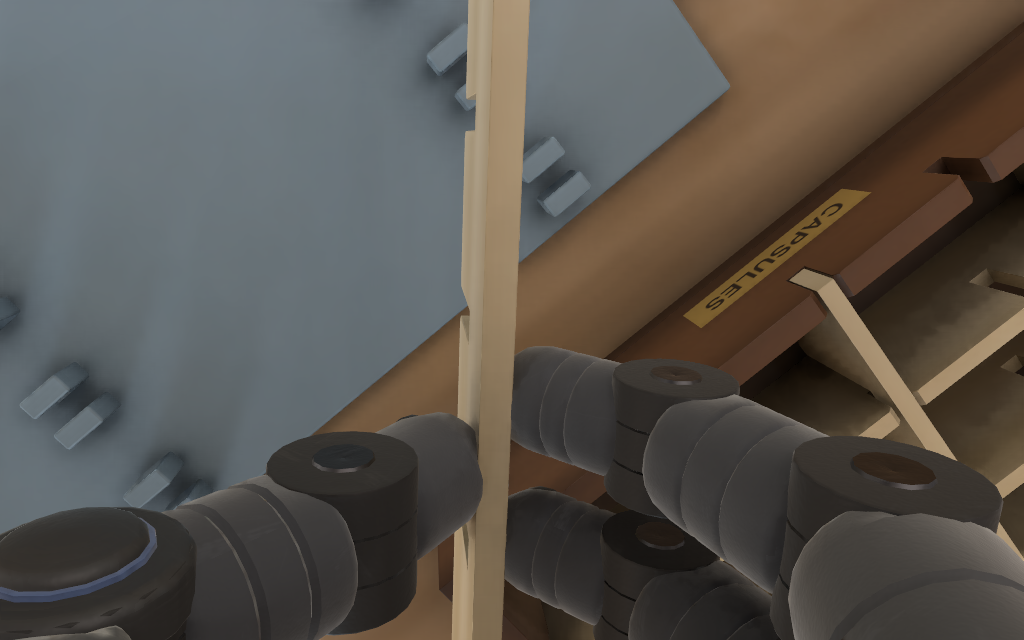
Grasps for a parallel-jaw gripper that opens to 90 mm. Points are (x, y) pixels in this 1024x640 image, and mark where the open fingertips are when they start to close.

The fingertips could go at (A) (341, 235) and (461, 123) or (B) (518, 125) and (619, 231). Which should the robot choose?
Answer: B

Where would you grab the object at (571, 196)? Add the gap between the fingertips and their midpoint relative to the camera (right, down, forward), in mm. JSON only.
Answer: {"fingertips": [[531, 157], [586, 223]], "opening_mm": 30, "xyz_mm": [16, -44, 256]}

